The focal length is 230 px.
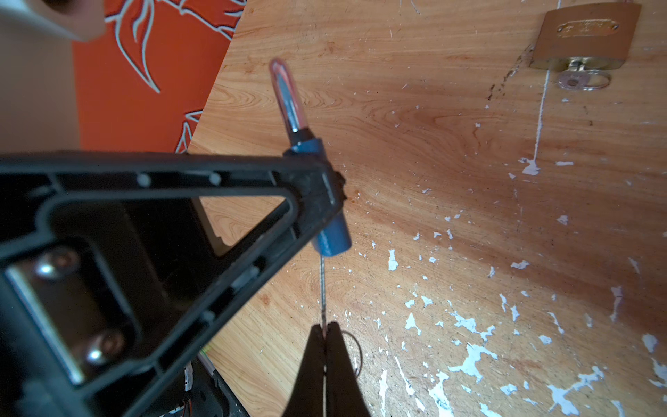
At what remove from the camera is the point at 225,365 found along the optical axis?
316 millimetres

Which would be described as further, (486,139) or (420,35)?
(420,35)

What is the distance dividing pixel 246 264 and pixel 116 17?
1.906 ft

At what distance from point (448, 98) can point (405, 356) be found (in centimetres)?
24.3

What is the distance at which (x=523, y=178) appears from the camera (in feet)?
0.653

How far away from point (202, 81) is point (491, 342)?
25.92 inches

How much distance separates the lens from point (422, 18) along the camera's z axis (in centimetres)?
28.3

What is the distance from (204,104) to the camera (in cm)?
56.0

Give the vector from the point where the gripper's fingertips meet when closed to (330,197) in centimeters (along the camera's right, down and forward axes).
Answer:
(0.2, -5.1, -2.7)

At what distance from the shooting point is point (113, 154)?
0.180 feet

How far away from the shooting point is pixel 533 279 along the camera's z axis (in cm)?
18.2

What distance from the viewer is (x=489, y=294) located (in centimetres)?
19.3

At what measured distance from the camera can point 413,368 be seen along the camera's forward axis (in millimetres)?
208

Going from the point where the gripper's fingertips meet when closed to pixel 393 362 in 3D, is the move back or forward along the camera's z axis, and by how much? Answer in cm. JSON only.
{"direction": "forward", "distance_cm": 12.2}

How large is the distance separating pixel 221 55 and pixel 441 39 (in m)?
0.501

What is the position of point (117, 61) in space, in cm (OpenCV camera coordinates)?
(-37.9, -23.8, 42.4)

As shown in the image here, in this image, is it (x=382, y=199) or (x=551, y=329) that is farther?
(x=382, y=199)

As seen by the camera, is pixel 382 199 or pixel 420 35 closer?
pixel 382 199

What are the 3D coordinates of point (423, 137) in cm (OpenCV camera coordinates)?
(10.6, -6.5, 25.1)

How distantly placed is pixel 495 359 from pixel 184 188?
0.240 metres

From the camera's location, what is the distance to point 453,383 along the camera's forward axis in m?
0.191

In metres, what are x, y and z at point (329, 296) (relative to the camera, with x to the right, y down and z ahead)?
(0.005, 0.100, 0.263)

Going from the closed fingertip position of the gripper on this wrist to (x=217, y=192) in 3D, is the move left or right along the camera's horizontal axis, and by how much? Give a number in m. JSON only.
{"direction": "left", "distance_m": 0.027}

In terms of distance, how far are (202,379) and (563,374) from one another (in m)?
0.395

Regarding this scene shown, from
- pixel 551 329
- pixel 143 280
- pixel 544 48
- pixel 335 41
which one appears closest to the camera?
pixel 143 280

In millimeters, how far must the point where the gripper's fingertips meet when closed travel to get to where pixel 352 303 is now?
166

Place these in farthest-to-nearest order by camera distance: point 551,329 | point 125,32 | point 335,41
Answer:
point 125,32 → point 335,41 → point 551,329
